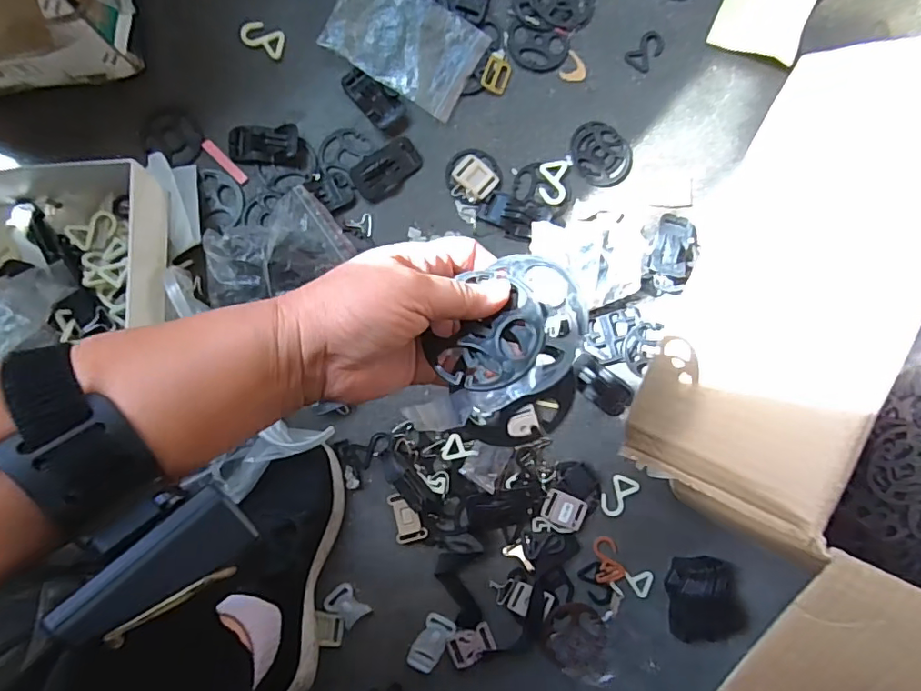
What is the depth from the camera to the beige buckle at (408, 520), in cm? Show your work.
Opposite edges: (399, 495), (410, 545)
Real size parallel to the image plane ≈ 5.0 cm
Size in the image = √((410 − 399)² + (545 − 495)²) = 51 px
Focal length ≈ 550 px
Depth = focal length × real size / size in the image = 550 × 5.0 / 51 = 53.9 cm
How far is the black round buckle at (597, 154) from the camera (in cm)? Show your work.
Opposite edges: (601, 122), (601, 188)
Real size parallel to the image plane ≈ 6.8 cm
Size in the image = 188 − 122 = 66 px
Depth = focal length × real size / size in the image = 550 × 6.8 / 66 = 56.7 cm
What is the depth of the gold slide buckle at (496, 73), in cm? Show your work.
Opposite edges: (505, 52), (488, 93)
Real size parallel to the image plane ≈ 4.4 cm
Size in the image = √((505 − 488)² + (93 − 52)²) = 44 px
Depth = focal length × real size / size in the image = 550 × 4.4 / 44 = 55.0 cm
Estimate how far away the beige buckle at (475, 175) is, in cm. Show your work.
Opposite edges: (458, 160), (489, 196)
Real size parallel to the image plane ≈ 4.8 cm
Size in the image = √((489 − 458)² + (196 − 160)²) = 48 px
Depth = focal length × real size / size in the image = 550 × 4.8 / 48 = 55.0 cm
